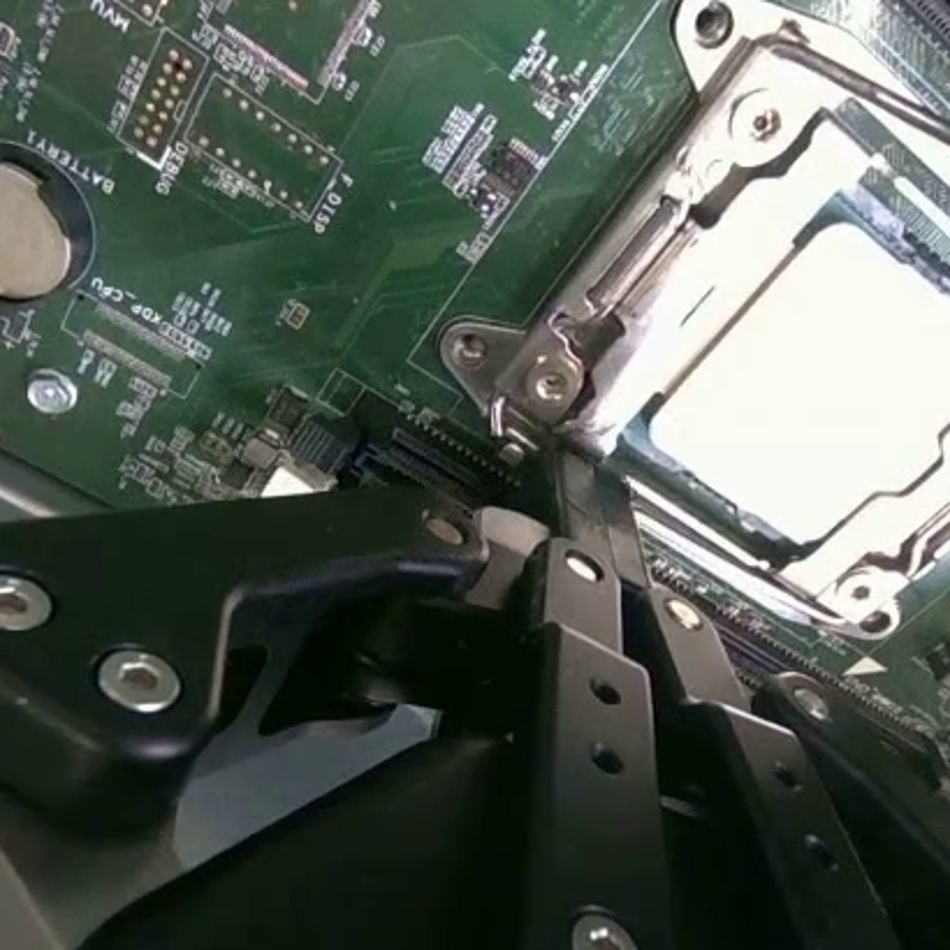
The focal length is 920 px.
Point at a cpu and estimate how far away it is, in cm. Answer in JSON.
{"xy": [839, 376], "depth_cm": 14.2}
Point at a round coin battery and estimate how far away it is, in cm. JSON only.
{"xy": [3, 225], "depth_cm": 13.2}
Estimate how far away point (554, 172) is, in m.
0.133
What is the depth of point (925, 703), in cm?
19.3
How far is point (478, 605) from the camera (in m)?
0.109
